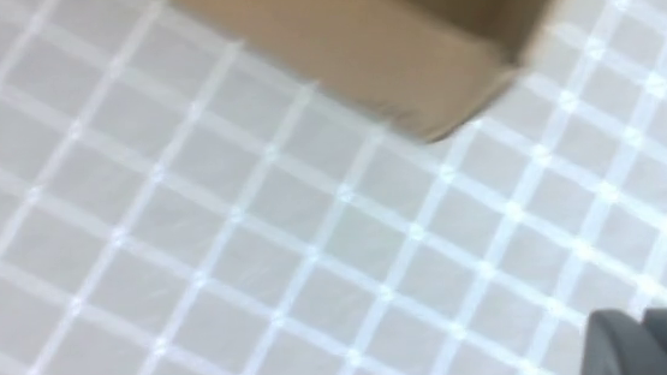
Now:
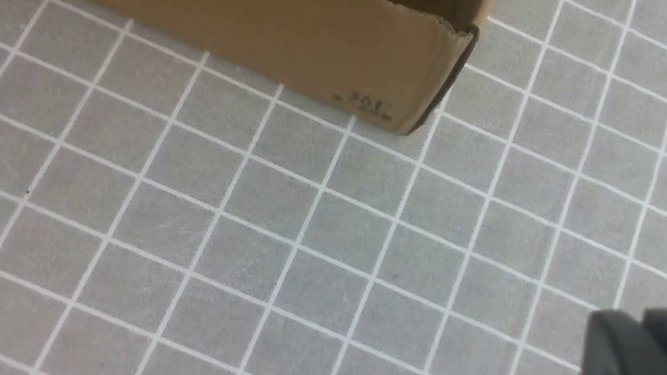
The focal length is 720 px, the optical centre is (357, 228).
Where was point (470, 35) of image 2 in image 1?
[513, 68]
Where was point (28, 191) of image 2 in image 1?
[36, 182]
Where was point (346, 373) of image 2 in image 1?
out of view
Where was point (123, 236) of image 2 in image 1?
[132, 237]
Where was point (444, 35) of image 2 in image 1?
[485, 66]
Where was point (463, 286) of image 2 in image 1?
[478, 310]
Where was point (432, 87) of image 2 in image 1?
[467, 111]
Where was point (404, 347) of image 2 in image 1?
[412, 370]
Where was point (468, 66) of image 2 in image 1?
hidden
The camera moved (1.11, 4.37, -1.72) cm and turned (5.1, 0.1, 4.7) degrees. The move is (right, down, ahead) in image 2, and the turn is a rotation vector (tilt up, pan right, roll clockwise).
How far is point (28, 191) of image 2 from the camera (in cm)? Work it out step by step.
Same point in image 1: (36, 182)
Lens distortion: small
Corrected for the turn = (36, 182) rotated by (-5.1, -0.1, -4.7) degrees = (34, 273)
Shift in y = 273 - 191 = 82 px
Pixels from centre = 273 - 228 = 45 px
Depth = (focal length × move down - pixels from centre × move ahead) / shift = (720 × 4.37 - 45 × (-1.72)) / 82 = (3146.4 - (-77.4)) / 82 = 3223.8 / 82 = 39.3 cm
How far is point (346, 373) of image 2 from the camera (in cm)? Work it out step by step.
Same point in image 1: out of view, so can't triangulate
Depth ≈ 40.4 cm
